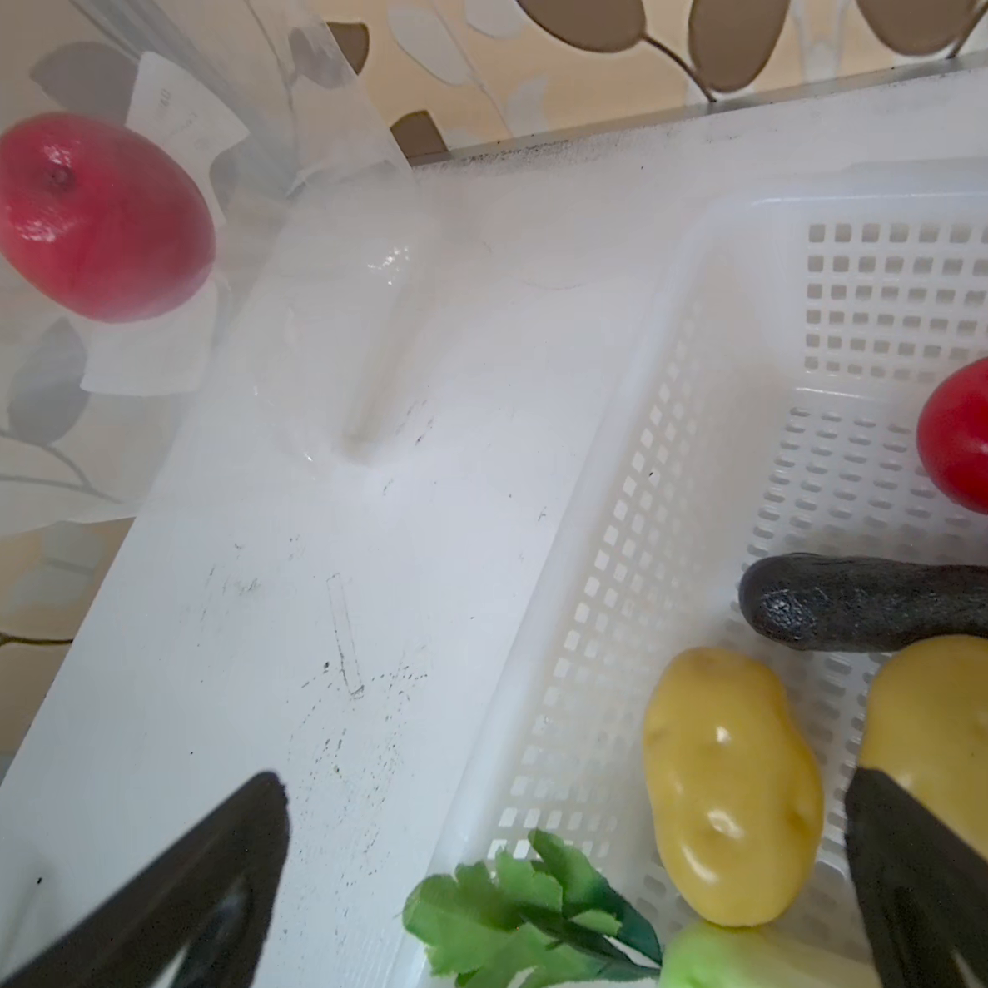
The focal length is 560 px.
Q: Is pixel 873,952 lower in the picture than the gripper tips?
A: Yes
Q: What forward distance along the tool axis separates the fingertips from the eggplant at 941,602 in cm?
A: Around 11.2 cm
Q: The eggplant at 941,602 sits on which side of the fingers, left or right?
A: Right
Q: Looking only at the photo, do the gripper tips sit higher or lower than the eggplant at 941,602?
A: Lower
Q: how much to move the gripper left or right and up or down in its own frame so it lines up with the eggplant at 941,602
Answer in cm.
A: 14.7 cm right, 4.8 cm down
